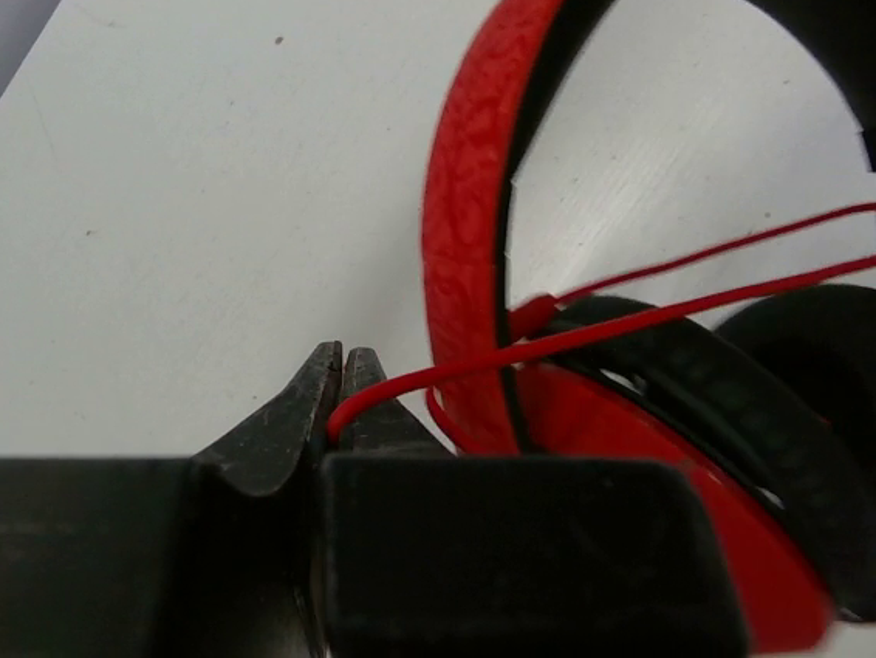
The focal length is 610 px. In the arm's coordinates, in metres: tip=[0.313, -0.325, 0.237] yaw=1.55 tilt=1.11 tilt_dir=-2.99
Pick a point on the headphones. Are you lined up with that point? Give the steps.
Headphones: pixel (760, 409)
Going straight down, the gripper lands at: (486, 390)
Error right in the picture ≈ 0.088 m
Error up in the picture ≈ -0.012 m
Picture right, in the arm's axes = (cos(yaw), sin(yaw)) = (cos(1.55), sin(1.55)) = (0.021, 1.000)
Picture up, in the arm's axes = (-sin(yaw), cos(yaw)) = (-1.000, 0.021)
Move = error right × picture right + error up × picture up = 0.088 × (0.021, 1.000) + (-0.012) × (-1.000, 0.021) = (0.014, 0.088) m
Target = tip + move = (0.313, -0.325) + (0.014, 0.088) = (0.327, -0.237) m
Length of the move = √(0.014² + 0.088²) = 0.089 m
Lined up (within 0.02 m)? 0.089 ≥ 0.02, so no
